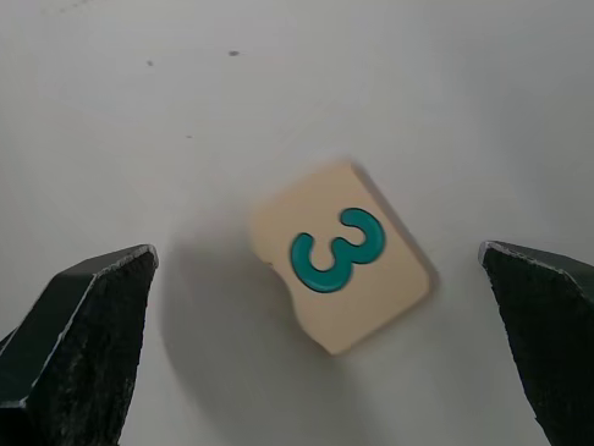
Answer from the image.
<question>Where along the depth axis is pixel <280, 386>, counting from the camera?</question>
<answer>9.6 centimeters</answer>
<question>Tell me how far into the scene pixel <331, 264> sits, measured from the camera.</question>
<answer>10.3 centimeters</answer>
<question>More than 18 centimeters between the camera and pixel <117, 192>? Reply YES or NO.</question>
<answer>NO</answer>
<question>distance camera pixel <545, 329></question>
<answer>8.0 centimeters</answer>
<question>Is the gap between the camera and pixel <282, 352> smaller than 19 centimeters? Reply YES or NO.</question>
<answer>YES</answer>
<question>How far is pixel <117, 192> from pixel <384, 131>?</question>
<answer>6.4 centimeters</answer>
